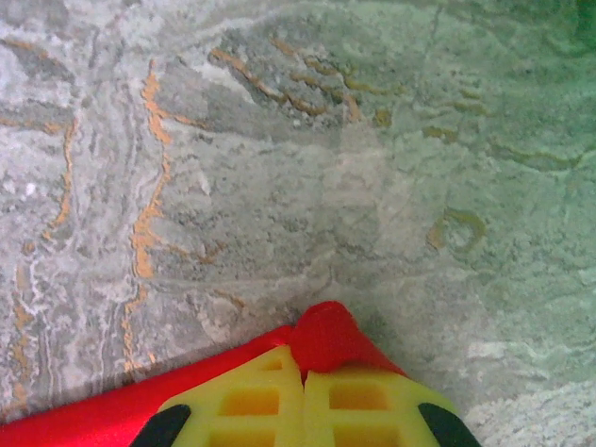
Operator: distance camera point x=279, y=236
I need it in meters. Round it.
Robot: 0.09 meters
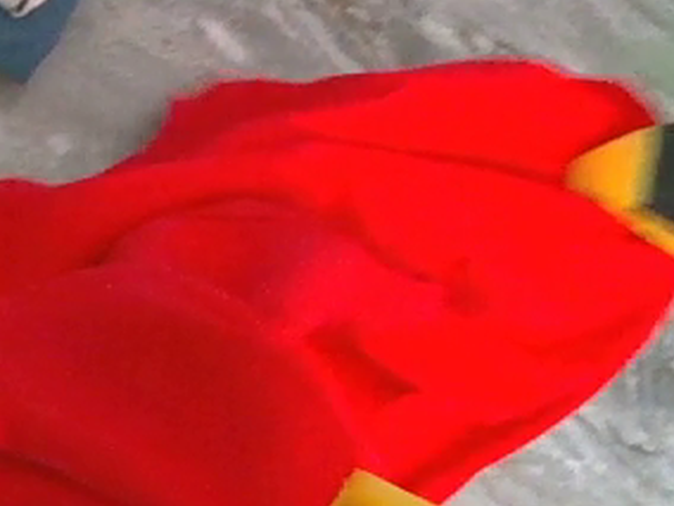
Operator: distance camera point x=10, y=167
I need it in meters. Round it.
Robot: 0.42 meters
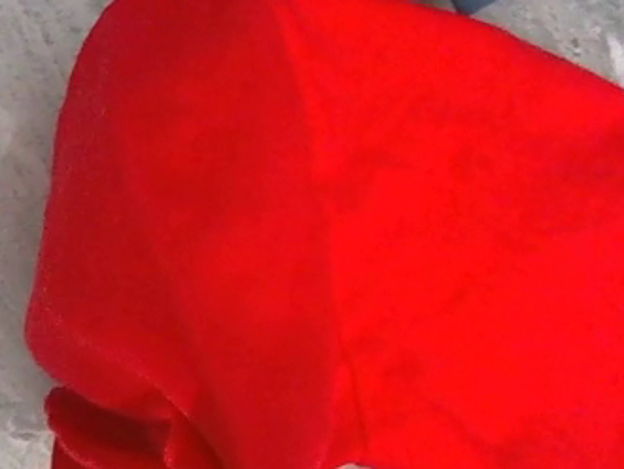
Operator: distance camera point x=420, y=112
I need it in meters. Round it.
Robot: 0.26 meters
